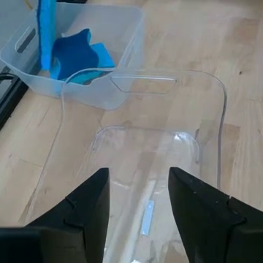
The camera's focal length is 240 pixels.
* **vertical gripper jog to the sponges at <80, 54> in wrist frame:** 4.6 cm up
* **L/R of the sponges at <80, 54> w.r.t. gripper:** Left
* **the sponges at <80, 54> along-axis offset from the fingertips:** 28.3 cm
